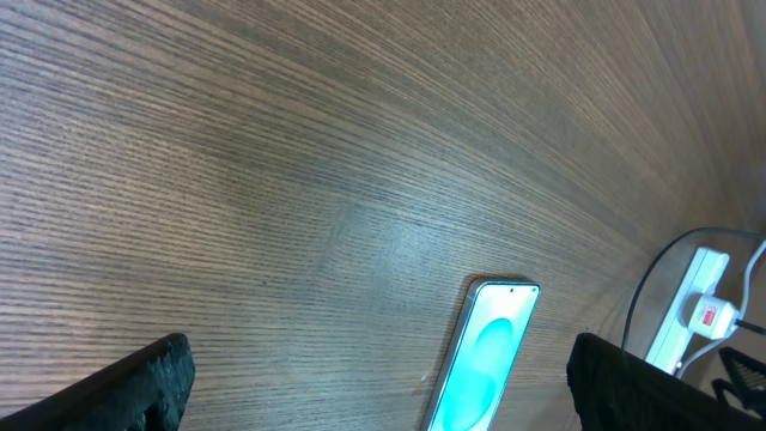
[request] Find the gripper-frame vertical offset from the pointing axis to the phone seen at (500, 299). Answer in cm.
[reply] 8.8 down
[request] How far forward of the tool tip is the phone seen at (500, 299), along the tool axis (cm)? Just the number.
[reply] 13.3
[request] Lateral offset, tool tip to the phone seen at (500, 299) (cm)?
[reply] 7.7 to the right
